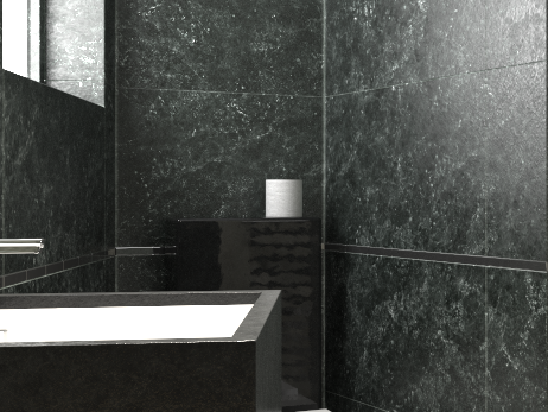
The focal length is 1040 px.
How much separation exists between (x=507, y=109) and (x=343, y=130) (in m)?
1.01

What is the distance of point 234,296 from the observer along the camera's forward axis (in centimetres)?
229

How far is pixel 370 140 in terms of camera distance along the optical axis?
363 cm

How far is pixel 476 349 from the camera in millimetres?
3049

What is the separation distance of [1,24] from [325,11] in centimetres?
166

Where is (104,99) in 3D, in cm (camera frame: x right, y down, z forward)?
(-53, -35, 360)

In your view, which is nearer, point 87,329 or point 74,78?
point 87,329

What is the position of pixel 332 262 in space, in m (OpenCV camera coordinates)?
(0.22, 0.21, 3.90)

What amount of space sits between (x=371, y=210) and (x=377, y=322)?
0.39m

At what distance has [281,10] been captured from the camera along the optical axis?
391 centimetres

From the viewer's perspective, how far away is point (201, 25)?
12.6 ft

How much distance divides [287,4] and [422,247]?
3.75ft

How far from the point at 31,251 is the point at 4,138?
0.67 m

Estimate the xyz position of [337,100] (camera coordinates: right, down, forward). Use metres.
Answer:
(0.23, -0.39, 3.86)

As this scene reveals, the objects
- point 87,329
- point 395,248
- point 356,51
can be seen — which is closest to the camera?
point 87,329

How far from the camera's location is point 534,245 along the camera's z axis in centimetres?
278

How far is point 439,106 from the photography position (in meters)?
3.23

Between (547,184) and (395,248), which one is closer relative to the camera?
(547,184)

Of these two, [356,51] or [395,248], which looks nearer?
[395,248]

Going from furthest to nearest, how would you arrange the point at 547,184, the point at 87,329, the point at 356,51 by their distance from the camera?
the point at 356,51 → the point at 547,184 → the point at 87,329

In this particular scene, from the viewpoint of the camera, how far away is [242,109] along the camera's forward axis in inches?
153

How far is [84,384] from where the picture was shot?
60.9 inches

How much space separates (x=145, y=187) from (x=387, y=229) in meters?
0.86
